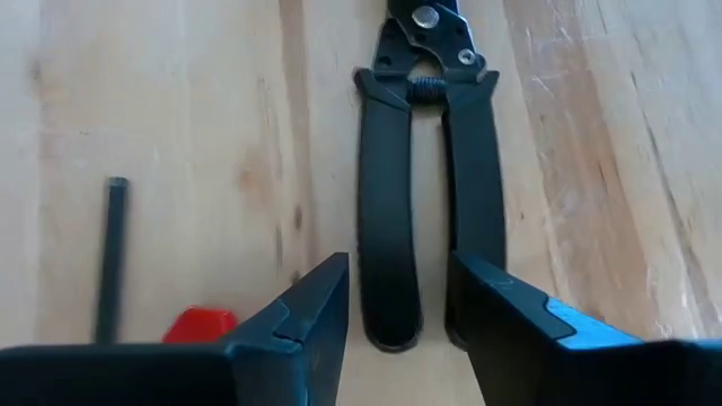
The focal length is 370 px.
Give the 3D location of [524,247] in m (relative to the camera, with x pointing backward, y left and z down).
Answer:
(-0.127, -0.054, 0.015)

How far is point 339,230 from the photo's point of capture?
126 mm

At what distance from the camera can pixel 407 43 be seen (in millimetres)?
137

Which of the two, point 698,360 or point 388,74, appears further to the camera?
point 388,74

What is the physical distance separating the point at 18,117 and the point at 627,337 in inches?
7.47

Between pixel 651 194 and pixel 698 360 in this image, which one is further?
pixel 651 194

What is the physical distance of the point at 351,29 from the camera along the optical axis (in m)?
0.14

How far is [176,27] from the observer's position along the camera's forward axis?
0.453 feet

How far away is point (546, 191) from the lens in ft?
0.43

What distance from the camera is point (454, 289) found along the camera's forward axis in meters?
0.10

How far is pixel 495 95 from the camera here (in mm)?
136

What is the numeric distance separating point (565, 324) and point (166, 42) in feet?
0.51

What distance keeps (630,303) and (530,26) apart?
0.11 m

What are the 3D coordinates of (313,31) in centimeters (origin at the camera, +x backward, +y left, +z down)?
(-13.9, 2.1, -6.6)

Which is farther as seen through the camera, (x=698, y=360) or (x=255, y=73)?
(x=255, y=73)

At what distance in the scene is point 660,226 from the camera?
129 millimetres

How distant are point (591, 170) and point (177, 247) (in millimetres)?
148

